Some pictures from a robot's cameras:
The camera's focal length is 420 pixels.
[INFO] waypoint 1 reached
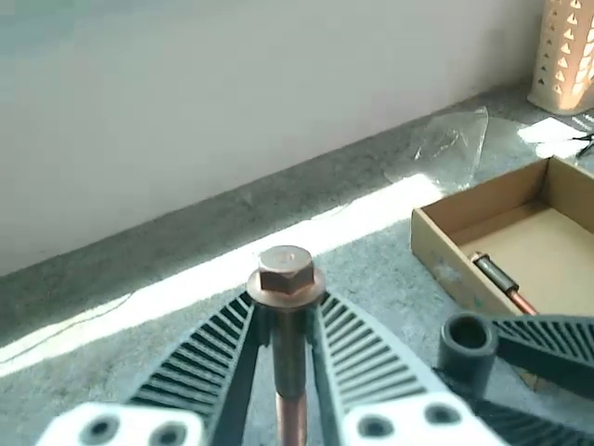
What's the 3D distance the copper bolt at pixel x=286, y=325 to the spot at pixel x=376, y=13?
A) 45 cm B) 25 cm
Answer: A
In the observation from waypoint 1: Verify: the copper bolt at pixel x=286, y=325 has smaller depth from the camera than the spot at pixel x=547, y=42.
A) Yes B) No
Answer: A
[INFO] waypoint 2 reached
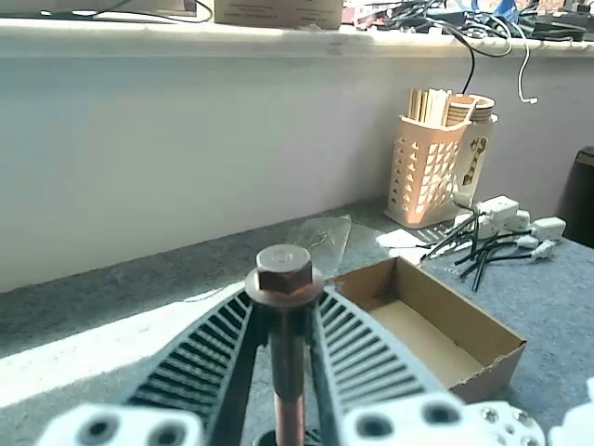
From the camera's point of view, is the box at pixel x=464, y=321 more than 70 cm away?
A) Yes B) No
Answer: B
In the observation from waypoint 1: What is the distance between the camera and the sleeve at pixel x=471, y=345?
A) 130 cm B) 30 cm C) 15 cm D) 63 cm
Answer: C
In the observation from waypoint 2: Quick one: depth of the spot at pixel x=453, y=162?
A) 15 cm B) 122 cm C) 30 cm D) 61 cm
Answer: D
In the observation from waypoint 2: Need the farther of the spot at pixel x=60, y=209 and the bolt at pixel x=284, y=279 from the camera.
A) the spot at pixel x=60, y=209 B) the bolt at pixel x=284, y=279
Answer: A
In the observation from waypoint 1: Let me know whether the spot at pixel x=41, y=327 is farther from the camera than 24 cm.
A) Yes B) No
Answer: A
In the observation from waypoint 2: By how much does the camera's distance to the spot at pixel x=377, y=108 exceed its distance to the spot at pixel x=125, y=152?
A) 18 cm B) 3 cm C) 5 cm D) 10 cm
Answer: A
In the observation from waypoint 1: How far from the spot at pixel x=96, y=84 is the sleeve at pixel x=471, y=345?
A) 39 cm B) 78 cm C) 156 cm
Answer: A
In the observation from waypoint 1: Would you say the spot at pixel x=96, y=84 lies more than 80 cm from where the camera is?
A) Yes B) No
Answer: B
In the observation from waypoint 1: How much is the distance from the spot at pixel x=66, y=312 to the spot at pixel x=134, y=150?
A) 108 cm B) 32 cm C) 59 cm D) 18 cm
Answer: D
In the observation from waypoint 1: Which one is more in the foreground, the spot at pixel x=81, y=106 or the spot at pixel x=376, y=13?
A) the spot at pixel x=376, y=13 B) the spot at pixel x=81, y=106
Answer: B
